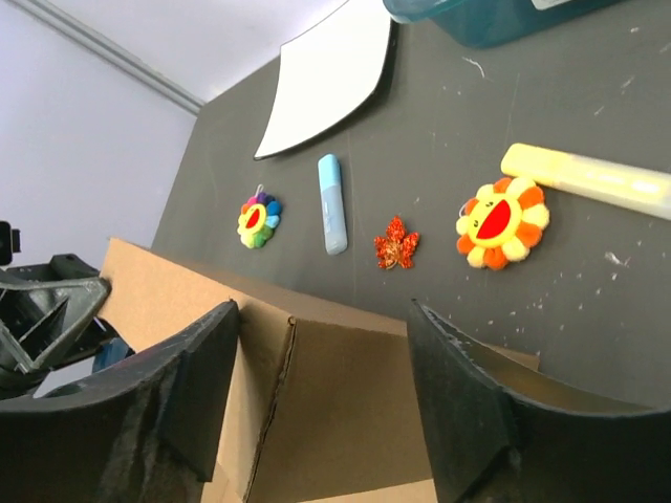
**Determine whether the sunflower toy at x=501, y=224 is wider than 200mm.
1) No
2) Yes**
1) No

**Of the sunflower toy at x=501, y=224 and the red star-shaped trinket, which has the smaller depth?
1) the red star-shaped trinket
2) the sunflower toy**
2) the sunflower toy

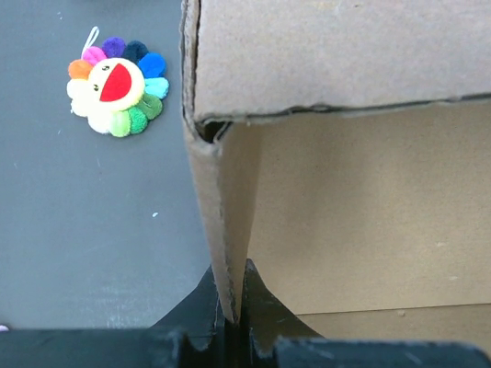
**Determine whether the smiling sunflower toy at x=118, y=86 is wider than 100mm.
1) Yes
2) No**
2) No

